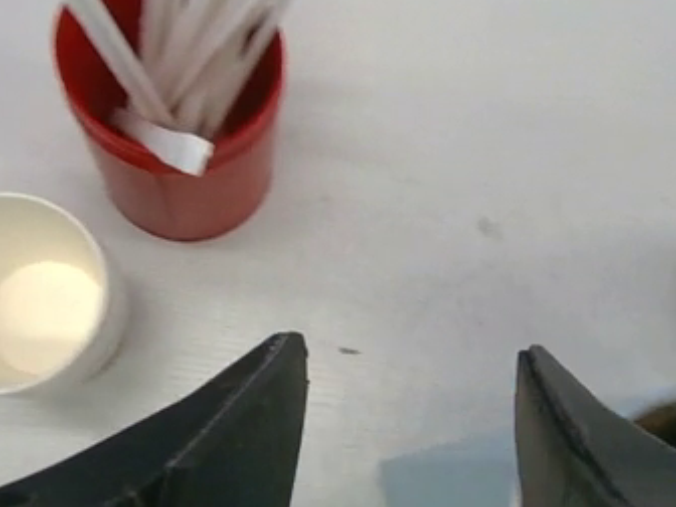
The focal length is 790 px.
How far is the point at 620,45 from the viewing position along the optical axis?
23.31 inches

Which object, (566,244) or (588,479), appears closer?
(588,479)

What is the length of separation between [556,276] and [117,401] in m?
0.296

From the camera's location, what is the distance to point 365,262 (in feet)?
1.725

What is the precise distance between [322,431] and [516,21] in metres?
0.331

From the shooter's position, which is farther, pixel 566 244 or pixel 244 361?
pixel 566 244

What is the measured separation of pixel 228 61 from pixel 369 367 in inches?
8.32

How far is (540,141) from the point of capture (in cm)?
56.4

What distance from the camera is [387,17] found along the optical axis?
0.572 m

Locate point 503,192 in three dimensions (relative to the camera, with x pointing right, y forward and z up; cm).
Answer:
(11.7, 55.0, 4.3)

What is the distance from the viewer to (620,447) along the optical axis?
8.9 cm

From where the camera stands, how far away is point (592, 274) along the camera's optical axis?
21.40 inches

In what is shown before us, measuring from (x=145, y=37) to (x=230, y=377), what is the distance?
0.336 meters

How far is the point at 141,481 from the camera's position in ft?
0.270

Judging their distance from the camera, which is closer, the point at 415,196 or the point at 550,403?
the point at 550,403

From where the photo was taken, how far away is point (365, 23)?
56.9 centimetres

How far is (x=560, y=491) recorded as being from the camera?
9.2cm

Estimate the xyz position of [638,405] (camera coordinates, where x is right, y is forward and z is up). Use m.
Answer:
(0.208, 0.524, -0.105)

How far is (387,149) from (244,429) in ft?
1.486

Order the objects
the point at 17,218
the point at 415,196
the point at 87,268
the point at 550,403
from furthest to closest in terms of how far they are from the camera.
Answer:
the point at 415,196, the point at 87,268, the point at 17,218, the point at 550,403

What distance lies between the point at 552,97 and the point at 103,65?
31.7cm

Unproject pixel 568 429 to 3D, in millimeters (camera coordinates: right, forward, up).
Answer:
(29, 95, -22)

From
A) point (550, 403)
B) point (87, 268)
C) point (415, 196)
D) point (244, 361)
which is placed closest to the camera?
point (550, 403)
